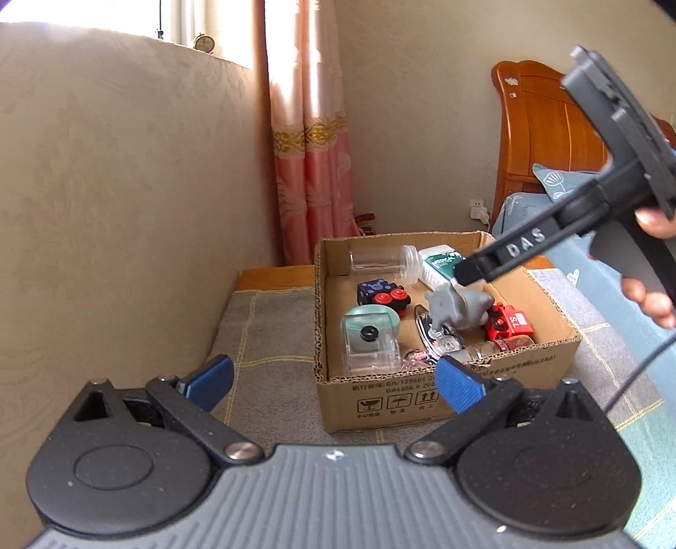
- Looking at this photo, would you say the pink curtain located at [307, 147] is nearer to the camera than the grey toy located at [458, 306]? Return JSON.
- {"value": false}
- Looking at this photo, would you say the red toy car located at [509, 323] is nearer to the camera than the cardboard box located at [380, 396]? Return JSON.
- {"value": false}
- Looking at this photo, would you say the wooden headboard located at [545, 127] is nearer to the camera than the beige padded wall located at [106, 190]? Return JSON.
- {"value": false}
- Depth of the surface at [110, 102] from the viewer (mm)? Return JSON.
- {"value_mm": 165}
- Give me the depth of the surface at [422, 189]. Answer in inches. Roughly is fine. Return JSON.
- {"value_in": 55}
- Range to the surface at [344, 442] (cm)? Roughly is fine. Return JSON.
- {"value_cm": 25}
